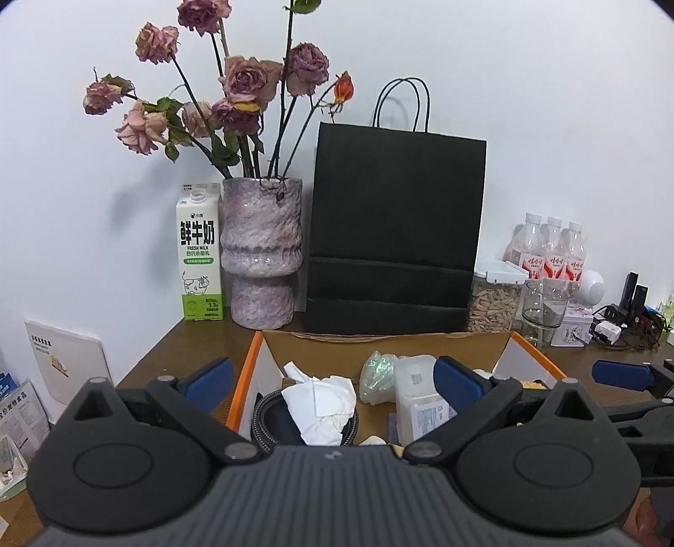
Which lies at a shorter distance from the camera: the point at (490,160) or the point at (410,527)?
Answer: point at (410,527)
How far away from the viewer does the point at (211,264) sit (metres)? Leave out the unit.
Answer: 0.492
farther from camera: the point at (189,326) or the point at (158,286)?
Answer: point at (158,286)
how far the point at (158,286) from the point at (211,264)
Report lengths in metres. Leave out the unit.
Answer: 0.220
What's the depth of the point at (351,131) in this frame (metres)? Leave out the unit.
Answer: 0.416
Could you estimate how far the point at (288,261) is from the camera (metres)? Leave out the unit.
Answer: 0.472
